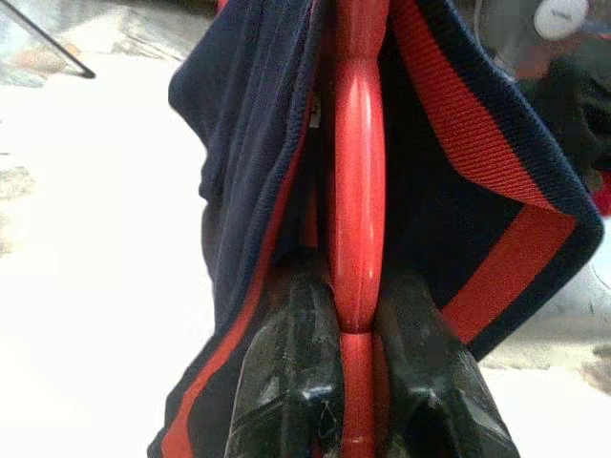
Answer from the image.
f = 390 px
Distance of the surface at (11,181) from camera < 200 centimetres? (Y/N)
Y.
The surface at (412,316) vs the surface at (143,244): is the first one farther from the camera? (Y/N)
N.
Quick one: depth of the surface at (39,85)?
107.6 centimetres.
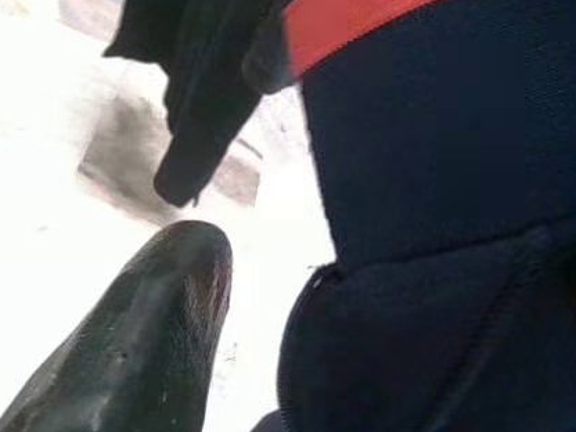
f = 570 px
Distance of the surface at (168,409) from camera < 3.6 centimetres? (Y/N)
N.
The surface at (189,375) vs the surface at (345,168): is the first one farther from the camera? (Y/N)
N.
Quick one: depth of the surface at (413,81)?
9.3 centimetres.
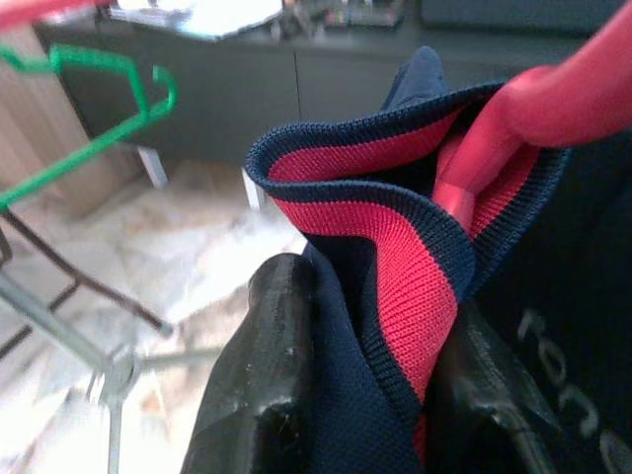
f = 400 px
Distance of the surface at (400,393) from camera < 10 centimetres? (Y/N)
Y.
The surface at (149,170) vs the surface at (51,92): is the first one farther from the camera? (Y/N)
Y.
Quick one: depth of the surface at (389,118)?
6.9 centimetres.
